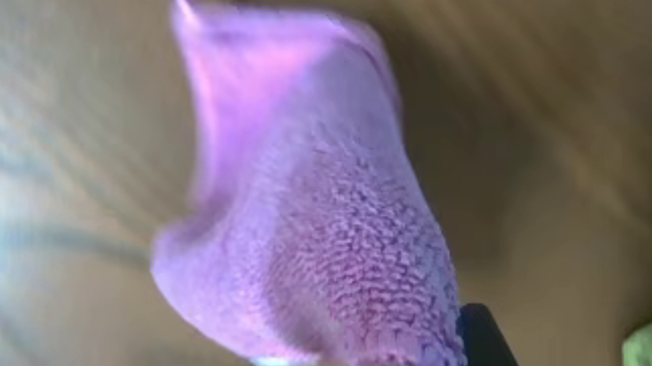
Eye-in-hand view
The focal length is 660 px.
[request] Check: the spot at pixel (102, 140) nearer than 0.5 m to camera?
1) No
2) Yes
[reply] 2
[request] Check: the spot at pixel (84, 185) nearer than 0.72 m to camera?
1) Yes
2) No
[reply] 1
[request] Check: the spot at pixel (401, 61) nearer than 0.19 m to camera?
1) No
2) Yes
[reply] 1
[request] Check: the spot at pixel (632, 350) nearer than 0.17 m to camera?
1) Yes
2) No
[reply] 2
[request] Check: the spot at pixel (114, 100) nearer than 0.6 m to camera?
1) No
2) Yes
[reply] 2
[request] Check: the spot at pixel (422, 13) nearer than 0.8 m to camera?
1) No
2) Yes
[reply] 2
